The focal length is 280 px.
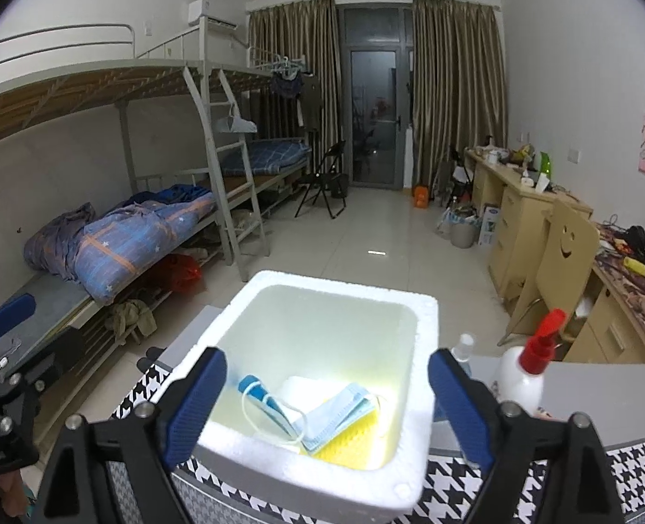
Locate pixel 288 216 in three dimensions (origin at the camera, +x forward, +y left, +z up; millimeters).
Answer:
(2950, 355, 477)

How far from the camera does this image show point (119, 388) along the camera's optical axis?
1.092m

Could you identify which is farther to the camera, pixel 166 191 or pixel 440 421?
pixel 166 191

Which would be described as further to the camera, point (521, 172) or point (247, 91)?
point (247, 91)

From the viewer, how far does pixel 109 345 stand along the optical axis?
4.160 feet

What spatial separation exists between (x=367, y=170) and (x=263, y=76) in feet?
6.505

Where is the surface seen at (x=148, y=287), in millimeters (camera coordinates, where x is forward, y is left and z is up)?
(1583, 1126, -157)

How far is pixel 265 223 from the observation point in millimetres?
2800

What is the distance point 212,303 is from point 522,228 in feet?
6.425

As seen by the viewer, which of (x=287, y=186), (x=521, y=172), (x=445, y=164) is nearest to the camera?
(x=521, y=172)

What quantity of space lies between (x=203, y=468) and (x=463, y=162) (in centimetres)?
325.9

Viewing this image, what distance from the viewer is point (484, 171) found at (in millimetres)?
2133

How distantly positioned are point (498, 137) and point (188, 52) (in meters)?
3.714

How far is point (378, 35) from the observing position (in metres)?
2.751

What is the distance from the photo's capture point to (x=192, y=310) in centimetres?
164.0

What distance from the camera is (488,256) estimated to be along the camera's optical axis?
212.2cm

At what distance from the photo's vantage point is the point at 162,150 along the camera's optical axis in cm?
228.8

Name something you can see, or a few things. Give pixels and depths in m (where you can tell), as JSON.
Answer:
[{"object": "white foam box", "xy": [414, 440], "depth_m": 0.127}, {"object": "houndstooth-patterned table", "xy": [640, 463]}, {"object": "light blue face mask", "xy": [340, 413], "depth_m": 0.246}, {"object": "red nozzle", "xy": [538, 352], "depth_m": 0.162}, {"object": "small clear bottle", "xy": [461, 347]}]
